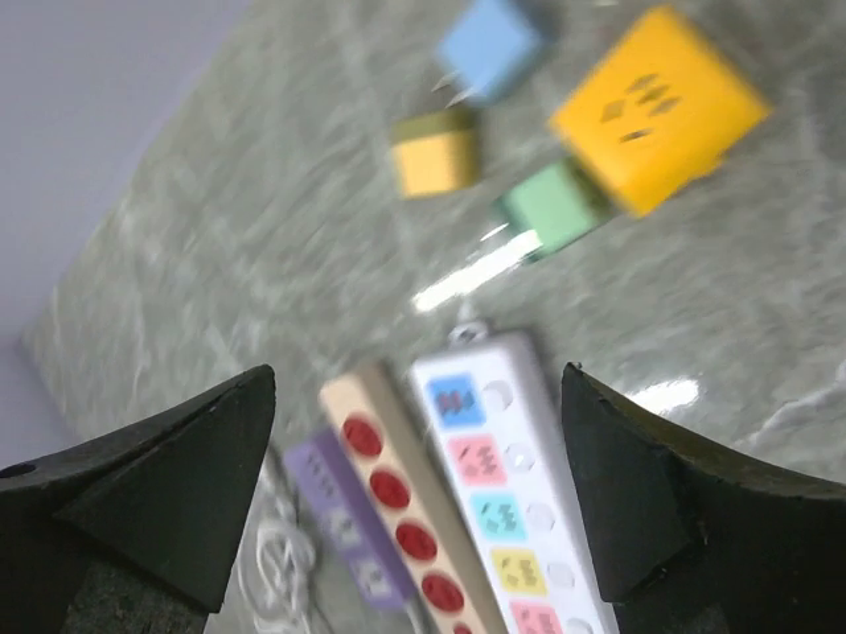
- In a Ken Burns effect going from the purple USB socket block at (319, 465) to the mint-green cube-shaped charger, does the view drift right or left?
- Right
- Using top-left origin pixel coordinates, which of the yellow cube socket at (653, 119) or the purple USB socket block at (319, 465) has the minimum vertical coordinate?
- The yellow cube socket
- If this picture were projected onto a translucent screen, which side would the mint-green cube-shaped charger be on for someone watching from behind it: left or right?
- Left
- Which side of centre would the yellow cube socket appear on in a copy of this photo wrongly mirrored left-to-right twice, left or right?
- Right
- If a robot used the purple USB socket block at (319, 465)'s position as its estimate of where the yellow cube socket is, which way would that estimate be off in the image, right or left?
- Left
